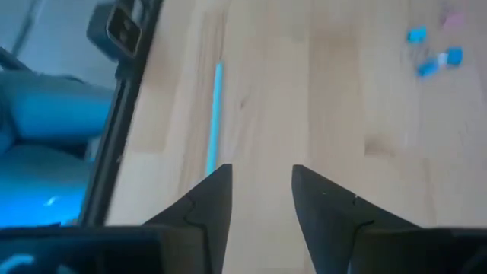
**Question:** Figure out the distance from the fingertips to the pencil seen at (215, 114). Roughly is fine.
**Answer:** Approx. 164 millimeters.

